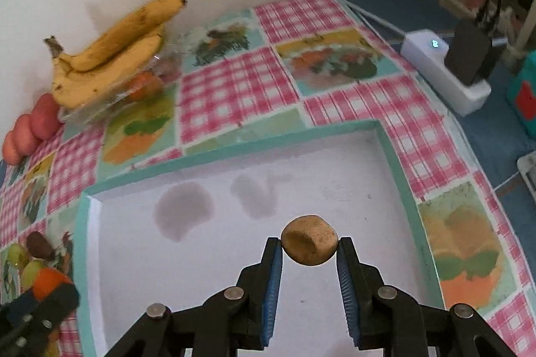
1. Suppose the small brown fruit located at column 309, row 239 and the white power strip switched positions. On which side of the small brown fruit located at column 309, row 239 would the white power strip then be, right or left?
left
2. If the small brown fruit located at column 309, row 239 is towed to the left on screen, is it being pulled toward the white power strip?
no
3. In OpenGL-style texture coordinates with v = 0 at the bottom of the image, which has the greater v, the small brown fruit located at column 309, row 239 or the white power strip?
the white power strip
